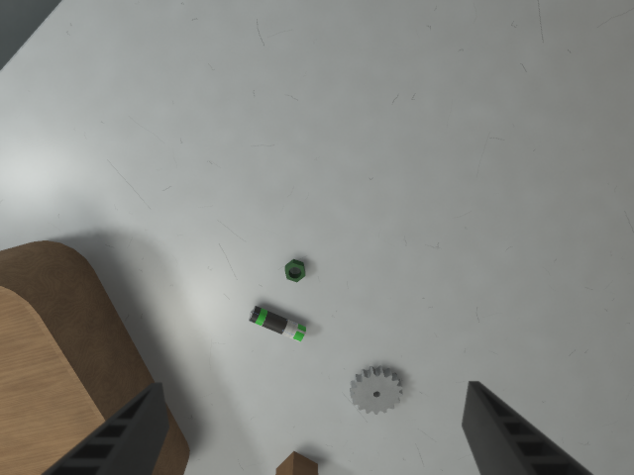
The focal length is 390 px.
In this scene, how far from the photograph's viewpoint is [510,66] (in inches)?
11.03

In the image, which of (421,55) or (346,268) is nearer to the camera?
(421,55)

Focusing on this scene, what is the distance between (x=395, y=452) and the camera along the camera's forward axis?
41.6cm

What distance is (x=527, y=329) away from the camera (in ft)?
1.186

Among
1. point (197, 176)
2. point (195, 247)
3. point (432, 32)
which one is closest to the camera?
point (432, 32)

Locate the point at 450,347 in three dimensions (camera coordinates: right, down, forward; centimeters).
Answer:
(12.5, 10.4, 36.8)

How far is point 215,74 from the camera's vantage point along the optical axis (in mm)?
279

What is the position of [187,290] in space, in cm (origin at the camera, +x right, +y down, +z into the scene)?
(-11.3, 4.6, 34.2)

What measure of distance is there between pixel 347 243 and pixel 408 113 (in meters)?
0.113

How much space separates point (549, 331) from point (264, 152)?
0.304 meters

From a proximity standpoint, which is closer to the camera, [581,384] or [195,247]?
[195,247]

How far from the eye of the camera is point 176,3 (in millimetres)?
263

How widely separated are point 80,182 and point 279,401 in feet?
0.875

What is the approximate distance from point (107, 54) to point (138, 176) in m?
0.087

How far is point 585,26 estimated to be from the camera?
272 millimetres

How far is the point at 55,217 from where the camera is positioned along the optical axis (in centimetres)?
31.6

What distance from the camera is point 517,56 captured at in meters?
0.278
